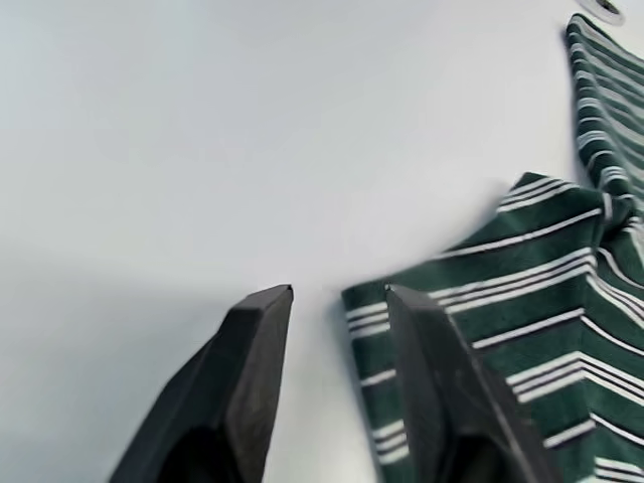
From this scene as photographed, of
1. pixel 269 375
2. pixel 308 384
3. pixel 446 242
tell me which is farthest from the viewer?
pixel 446 242

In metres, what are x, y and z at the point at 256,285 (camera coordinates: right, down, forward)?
(-0.027, 0.009, 0.115)

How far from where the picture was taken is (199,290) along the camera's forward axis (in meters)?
0.110

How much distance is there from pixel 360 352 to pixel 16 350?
0.108 meters

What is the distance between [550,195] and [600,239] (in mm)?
30

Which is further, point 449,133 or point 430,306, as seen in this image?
point 449,133

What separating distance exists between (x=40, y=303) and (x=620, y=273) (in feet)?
0.786

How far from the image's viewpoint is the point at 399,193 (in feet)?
0.477

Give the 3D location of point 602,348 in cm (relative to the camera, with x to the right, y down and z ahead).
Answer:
(11.9, 3.7, 13.1)

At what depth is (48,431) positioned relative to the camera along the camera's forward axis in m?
0.085

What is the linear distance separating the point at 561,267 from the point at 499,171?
0.194ft

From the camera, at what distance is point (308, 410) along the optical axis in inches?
4.05

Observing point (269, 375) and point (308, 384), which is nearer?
point (269, 375)

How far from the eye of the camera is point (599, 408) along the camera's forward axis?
122 millimetres

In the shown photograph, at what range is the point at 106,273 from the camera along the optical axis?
0.345 feet

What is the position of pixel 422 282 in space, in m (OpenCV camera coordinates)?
(0.040, 0.008, 0.128)

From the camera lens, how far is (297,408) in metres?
0.102

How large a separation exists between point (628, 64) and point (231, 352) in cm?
38.9

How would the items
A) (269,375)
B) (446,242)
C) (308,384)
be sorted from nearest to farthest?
1. (269,375)
2. (308,384)
3. (446,242)

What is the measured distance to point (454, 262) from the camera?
13.4cm

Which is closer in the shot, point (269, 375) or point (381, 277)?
point (269, 375)

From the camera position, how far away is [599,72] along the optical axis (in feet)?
0.768

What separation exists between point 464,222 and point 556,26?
0.789ft
